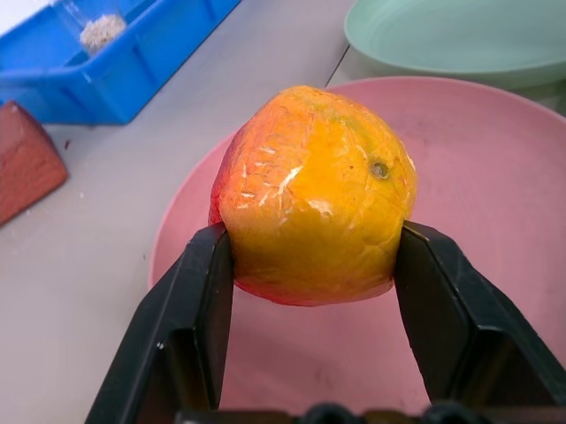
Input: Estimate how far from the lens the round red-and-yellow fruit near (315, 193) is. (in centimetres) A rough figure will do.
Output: 8 centimetres
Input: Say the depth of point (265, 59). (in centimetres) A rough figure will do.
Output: 32 centimetres
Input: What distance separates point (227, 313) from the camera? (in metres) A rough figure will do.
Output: 0.09 metres
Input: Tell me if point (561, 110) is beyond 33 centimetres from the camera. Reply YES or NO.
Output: NO
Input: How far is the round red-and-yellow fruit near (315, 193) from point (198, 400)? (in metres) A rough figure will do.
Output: 0.05 metres
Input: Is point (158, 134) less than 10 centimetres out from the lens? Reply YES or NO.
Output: NO
